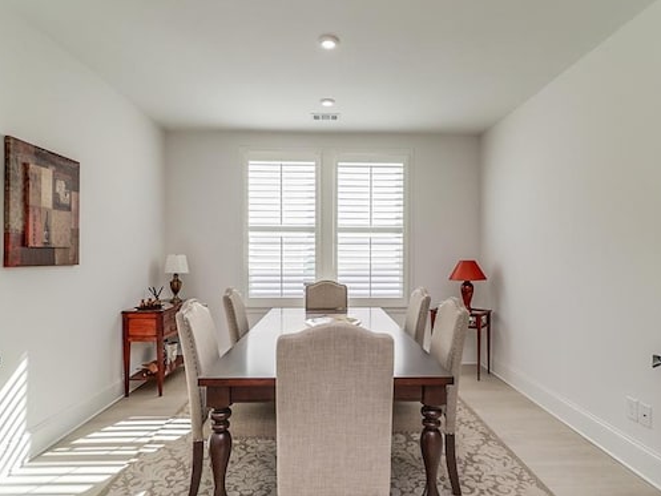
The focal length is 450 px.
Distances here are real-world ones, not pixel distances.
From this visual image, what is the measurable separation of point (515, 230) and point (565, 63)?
1568mm

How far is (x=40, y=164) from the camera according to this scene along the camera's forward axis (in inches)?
111

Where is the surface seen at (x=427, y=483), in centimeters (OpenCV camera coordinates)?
(42, 102, 192)

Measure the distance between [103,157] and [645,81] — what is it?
3.80 meters

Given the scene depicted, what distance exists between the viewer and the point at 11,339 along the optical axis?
2590mm

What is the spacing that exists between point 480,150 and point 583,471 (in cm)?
357

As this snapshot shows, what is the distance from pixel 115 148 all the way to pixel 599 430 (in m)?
4.24

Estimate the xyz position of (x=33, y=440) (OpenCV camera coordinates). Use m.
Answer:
(-1.83, 1.19, 2.78)

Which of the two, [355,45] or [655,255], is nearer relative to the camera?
[655,255]

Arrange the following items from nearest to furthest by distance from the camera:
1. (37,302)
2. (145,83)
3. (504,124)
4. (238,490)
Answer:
(238,490) → (37,302) → (145,83) → (504,124)

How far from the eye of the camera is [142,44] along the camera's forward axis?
9.71 ft

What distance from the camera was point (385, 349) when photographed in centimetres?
166

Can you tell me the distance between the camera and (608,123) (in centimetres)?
286

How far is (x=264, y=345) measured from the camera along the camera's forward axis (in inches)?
97.3

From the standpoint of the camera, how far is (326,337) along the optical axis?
1.65 m

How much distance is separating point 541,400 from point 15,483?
367cm

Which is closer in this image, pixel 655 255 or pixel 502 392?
pixel 655 255

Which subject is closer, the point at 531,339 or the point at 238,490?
the point at 238,490

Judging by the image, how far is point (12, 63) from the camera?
8.52 feet

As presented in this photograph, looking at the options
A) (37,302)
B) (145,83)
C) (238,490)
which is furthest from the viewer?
(145,83)

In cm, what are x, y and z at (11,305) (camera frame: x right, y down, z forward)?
(-184, 33, 261)

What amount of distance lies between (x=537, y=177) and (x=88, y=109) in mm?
3658

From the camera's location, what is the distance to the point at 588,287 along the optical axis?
308cm
